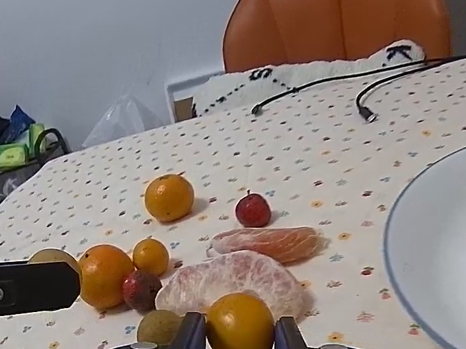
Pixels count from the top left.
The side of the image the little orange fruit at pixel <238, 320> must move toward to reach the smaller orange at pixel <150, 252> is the left.
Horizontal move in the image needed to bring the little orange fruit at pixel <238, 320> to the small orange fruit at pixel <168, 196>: left.
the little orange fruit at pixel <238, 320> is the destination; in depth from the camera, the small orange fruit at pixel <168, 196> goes closer
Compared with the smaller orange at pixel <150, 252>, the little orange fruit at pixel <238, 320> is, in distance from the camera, closer.
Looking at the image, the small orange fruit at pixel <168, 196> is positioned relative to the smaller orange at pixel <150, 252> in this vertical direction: up.
